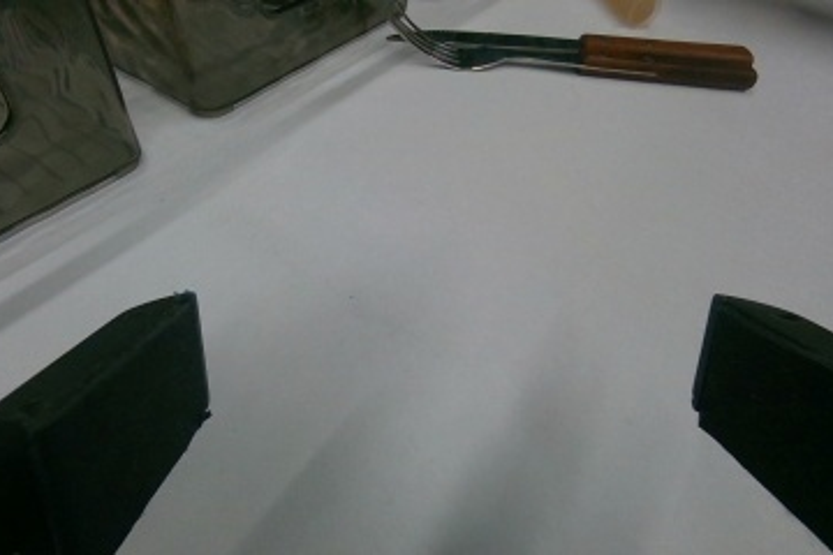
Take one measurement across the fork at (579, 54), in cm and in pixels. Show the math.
Actual size ≈ 19.2 cm
Endpoints: (399, 30), (754, 78)
Size in the image = √((754 - 399)² + (78 - 30)²) = 358 px
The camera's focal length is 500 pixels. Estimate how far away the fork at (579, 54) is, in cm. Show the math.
Depth = focal length × actual size / size in the image = 500 × 19.2 / 358 = 26.8 cm
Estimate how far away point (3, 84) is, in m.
0.137
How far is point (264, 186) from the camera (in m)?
0.187
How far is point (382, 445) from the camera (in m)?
0.131
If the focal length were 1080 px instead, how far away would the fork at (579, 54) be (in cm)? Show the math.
Depth = focal length × actual size / size in the image = 1080 × 19.2 / 358 = 57.9 cm
